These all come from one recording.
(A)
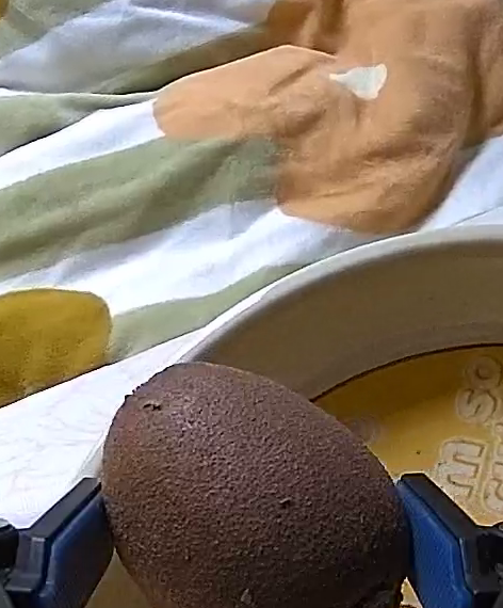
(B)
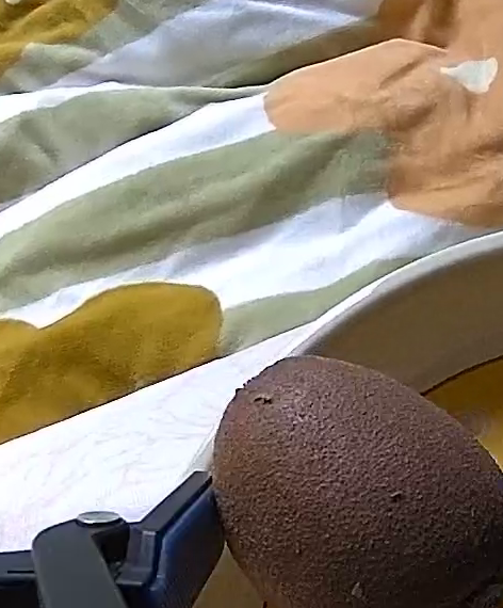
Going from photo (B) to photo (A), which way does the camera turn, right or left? right
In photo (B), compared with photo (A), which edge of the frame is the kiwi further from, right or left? left
